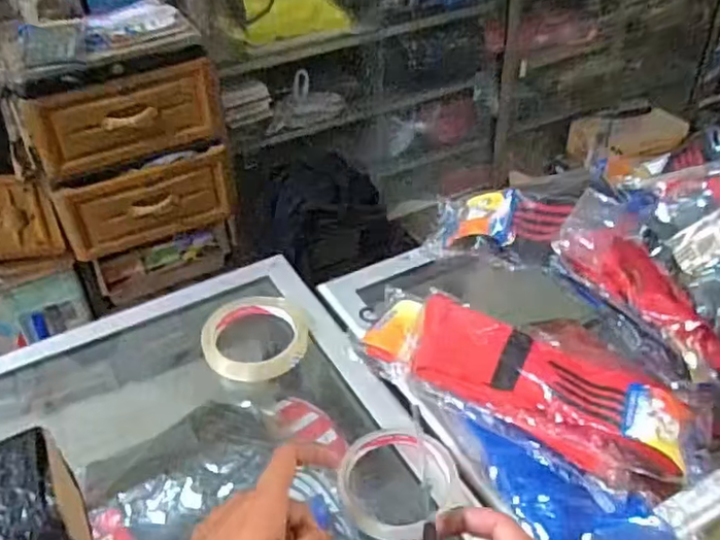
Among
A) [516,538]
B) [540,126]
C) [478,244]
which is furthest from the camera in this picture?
[540,126]

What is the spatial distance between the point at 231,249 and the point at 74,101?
0.583 metres

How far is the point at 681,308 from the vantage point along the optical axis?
0.572m

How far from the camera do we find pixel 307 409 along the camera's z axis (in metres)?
0.678

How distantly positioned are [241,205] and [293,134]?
0.254 meters

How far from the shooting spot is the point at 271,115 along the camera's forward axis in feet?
6.049

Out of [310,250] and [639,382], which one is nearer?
[639,382]

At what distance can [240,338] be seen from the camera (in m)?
0.618

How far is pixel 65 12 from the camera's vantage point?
1.577m

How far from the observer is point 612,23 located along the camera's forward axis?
2.398m

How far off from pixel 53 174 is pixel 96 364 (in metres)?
0.724

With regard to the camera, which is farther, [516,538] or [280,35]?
[280,35]

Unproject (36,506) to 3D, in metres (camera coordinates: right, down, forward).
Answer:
(-0.194, 0.142, 0.380)

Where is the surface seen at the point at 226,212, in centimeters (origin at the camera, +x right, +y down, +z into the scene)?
(-36.0, -15.3, 177.1)

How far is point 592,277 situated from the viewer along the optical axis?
0.582 meters

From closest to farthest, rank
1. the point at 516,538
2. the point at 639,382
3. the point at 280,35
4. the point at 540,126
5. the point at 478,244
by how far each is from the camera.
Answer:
the point at 516,538 → the point at 639,382 → the point at 478,244 → the point at 280,35 → the point at 540,126

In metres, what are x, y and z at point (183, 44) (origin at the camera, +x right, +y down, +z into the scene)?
(-0.398, -0.507, 1.499)

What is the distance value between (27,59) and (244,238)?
27.56 inches

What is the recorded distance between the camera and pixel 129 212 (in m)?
1.614

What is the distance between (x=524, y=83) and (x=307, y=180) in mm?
884

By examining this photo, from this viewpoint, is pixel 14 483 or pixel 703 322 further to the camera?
pixel 703 322

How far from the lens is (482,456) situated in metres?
0.530

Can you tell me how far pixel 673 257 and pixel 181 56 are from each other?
1.225 meters
